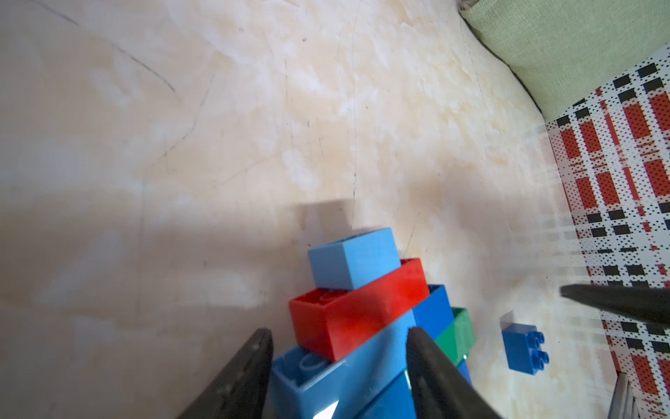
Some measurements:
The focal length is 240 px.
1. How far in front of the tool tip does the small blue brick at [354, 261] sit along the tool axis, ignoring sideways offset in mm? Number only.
18
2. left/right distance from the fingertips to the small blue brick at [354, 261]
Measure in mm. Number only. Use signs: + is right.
7
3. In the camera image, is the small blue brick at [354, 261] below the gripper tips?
no
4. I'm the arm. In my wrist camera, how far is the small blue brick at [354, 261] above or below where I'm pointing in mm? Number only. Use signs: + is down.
-23
